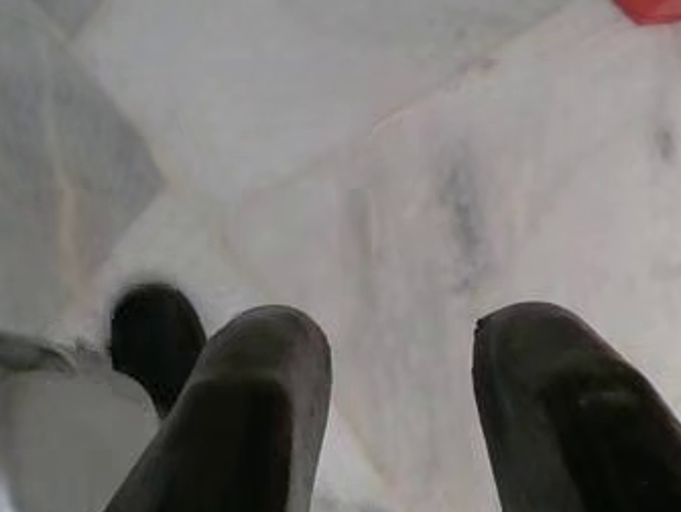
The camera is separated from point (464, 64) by 0.646 metres.
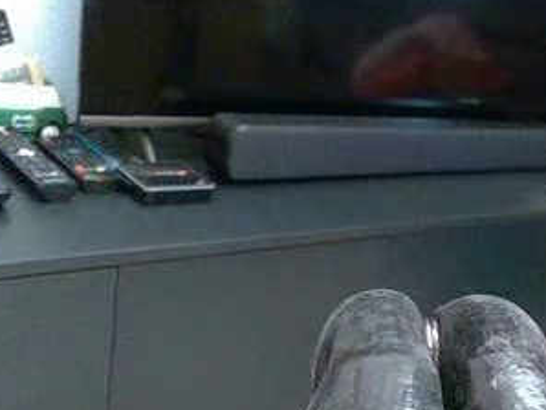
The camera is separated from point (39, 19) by 1.083 metres.
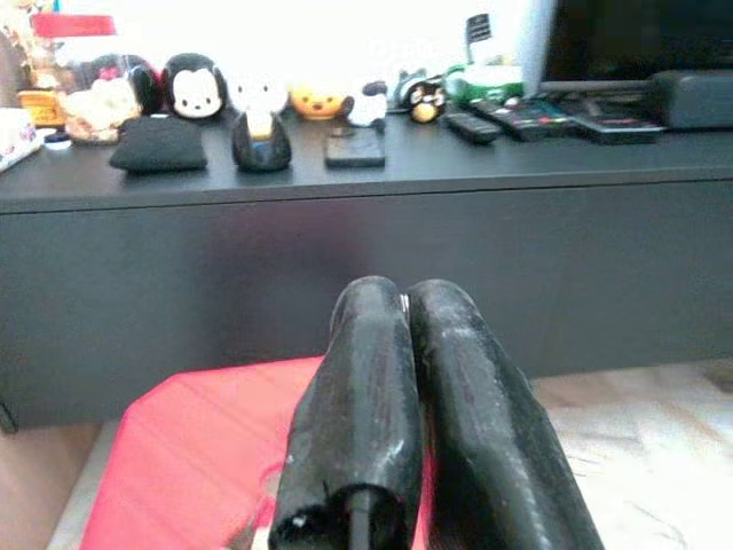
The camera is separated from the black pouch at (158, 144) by 0.551 metres.
